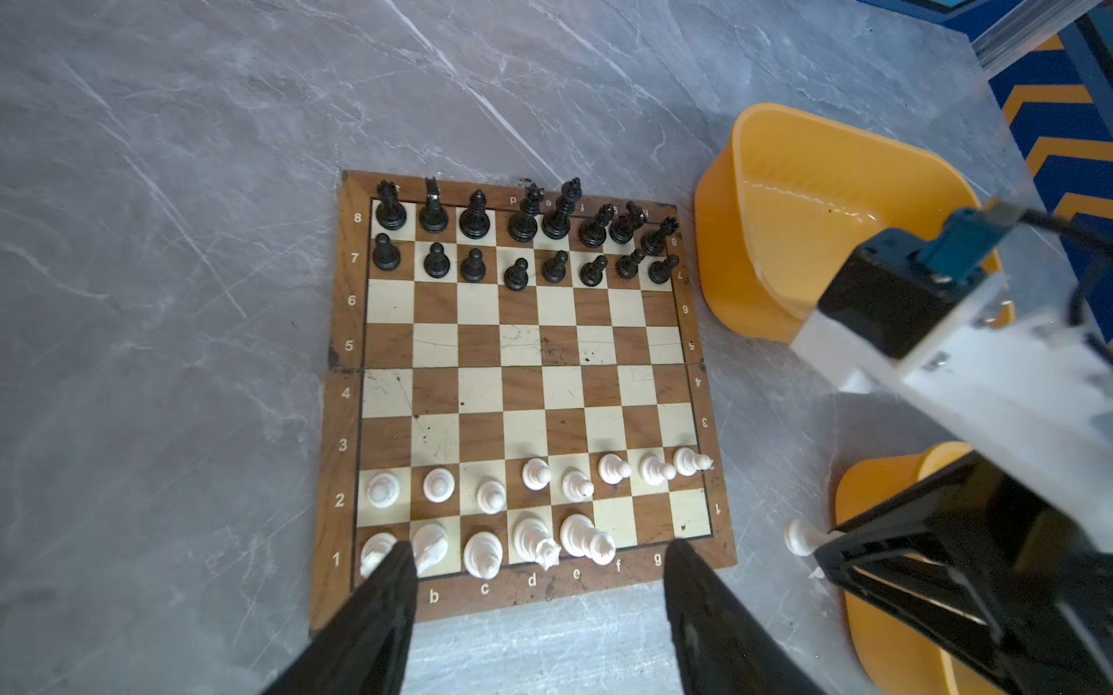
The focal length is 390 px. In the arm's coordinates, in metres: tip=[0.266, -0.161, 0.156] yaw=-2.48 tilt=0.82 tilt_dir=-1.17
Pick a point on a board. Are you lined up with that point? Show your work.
Board: pixel (341, 421)
Going straight down, the gripper lands at: (475, 517)
Error right in the picture ≈ -0.073 m
Error up in the picture ≈ 0.046 m
Picture right, in the arm's axes = (cos(yaw), sin(yaw)) = (cos(-2.48), sin(-2.48)) = (-0.789, -0.614)
Picture up, in the arm's axes = (-sin(yaw), cos(yaw)) = (0.614, -0.789)
Move = error right * picture right + error up * picture up = -0.073 * (-0.789, -0.614) + 0.046 * (0.614, -0.789) = (0.086, 0.009) m
Goal = tip + move = (0.266, -0.161) + (0.086, 0.009) = (0.352, -0.152) m
Distance to move = sqrt(0.086^2 + 0.009^2) = 0.086 m
Lined up (within 0.02 m)? 0.086 >= 0.02, so no
